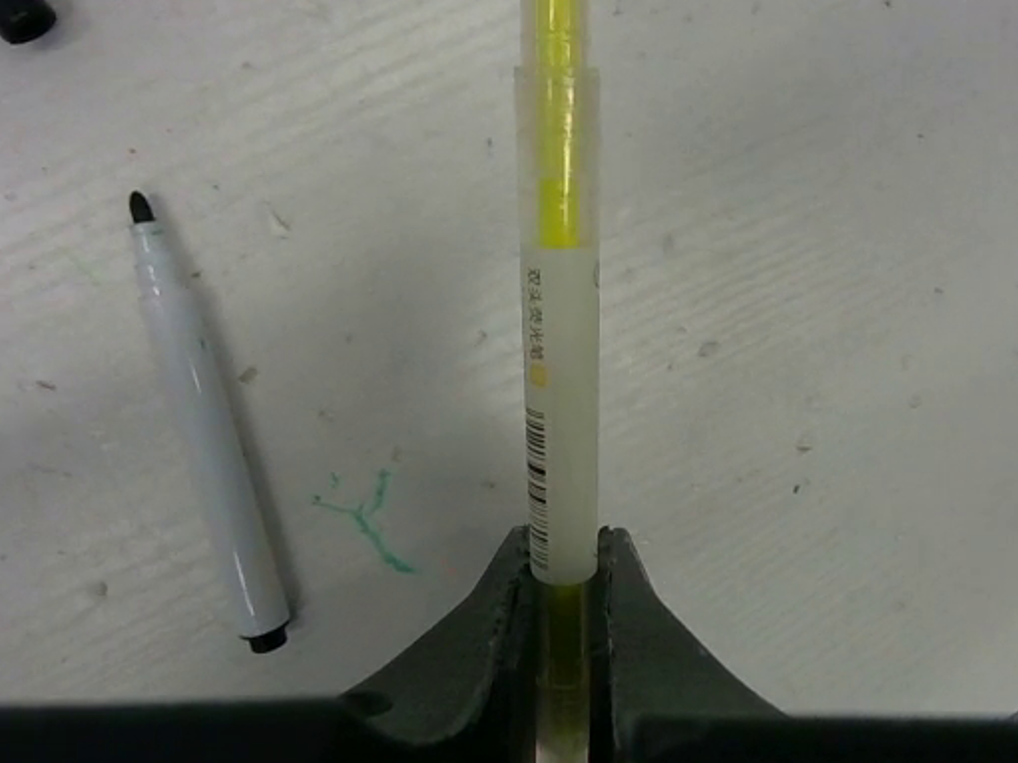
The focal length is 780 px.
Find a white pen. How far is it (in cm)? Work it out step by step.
Position in the image: (174, 323)
Endpoints: (137, 191), (271, 650)
Apparent span = sqrt((271 - 137)^2 + (650 - 191)^2) = 478 px
Physical span ≈ 8.9 cm
Depth = focal length * physical span / apparent span = 780 * 8.9 / 478 = 14.5 cm
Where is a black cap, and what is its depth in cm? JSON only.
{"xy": [10, 4], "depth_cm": 11.8}
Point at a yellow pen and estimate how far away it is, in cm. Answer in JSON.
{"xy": [556, 80], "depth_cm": 9.9}
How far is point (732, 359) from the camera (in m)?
0.178
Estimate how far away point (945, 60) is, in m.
0.177
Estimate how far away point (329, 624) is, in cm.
16.3
